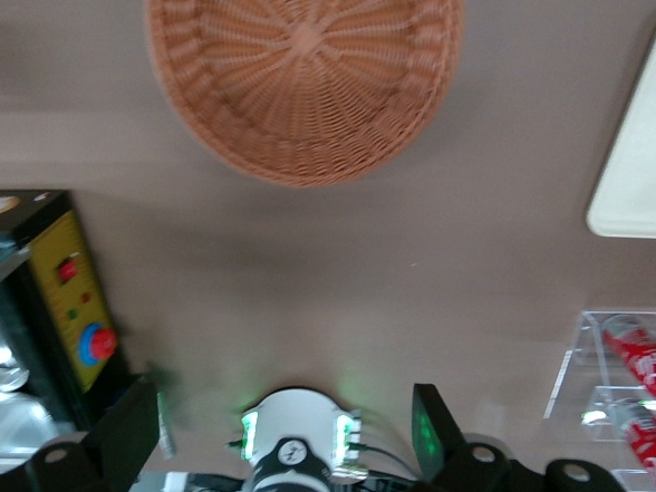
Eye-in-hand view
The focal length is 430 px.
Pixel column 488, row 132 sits 501 millimeters from the camera.
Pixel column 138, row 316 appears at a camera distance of 648 millimeters.
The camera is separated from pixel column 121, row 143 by 515 millimeters.
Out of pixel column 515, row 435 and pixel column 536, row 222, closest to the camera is pixel column 536, row 222.
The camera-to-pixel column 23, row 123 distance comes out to 506 millimeters.
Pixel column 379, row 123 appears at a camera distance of 477 millimeters.
